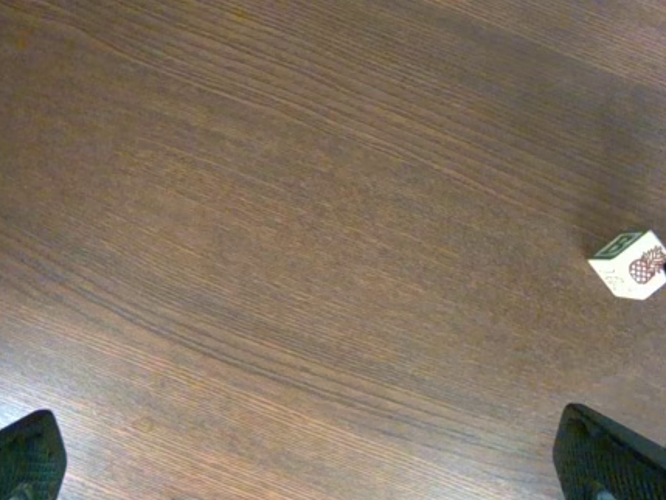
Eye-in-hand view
(1) distance from camera to the spot at 253,118, in centimeters? Round it. Number only.
Solution: 33
(2) How far is the spot at 145,378 from me, looking through this camera, in centimeters? Round it. Number only.
Solution: 32
(3) What's the depth to the spot at 360,197, in centimeters? Round it. Number only.
Solution: 33
(4) Depth estimate for the spot at 598,371, please. Answer in centimeters. Round it. Number only.
Solution: 33
(5) Report the depth value at the spot at 156,295. Answer in centimeters. Round it. Number only.
Solution: 32
(6) I'd like the distance from the camera to the spot at 227,452. Answer in centimeters. Round it. Number only.
Solution: 32
(7) Distance of the spot at 227,182 from camera < 70 cm? Answer yes or no.
Solution: yes
(8) What is the distance between the spot at 156,295 and the spot at 253,118, measured point to point, in centimeters? Round it. Number only.
Solution: 13
